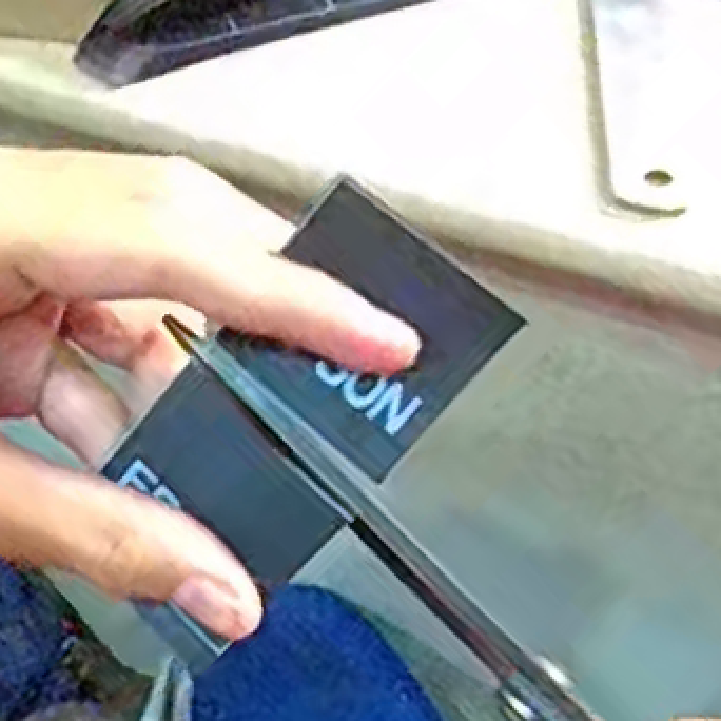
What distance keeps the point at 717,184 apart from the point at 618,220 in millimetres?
34

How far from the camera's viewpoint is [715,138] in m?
0.416

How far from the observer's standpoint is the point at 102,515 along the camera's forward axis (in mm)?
204

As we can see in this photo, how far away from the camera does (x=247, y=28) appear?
0.472 meters

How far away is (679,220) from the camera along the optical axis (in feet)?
1.300

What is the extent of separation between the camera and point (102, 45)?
43.2cm

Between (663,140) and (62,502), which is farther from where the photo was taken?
(663,140)

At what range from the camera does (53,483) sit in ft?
0.666

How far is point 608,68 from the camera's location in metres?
0.444

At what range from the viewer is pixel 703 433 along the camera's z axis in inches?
18.54

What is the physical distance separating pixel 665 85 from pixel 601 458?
0.155 m

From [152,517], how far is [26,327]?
1.88 inches

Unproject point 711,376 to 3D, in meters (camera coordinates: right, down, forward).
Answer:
(0.125, 0.006, 0.444)

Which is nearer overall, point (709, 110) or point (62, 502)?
point (62, 502)

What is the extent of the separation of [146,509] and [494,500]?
1.241 ft

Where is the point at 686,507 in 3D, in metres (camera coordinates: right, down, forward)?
(0.135, 0.062, 0.511)

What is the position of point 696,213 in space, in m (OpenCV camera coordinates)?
(0.106, -0.046, 0.396)

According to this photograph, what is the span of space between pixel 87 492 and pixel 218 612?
0.031 meters

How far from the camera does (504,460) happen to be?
1.753 ft

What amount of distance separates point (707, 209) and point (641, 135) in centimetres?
3.6
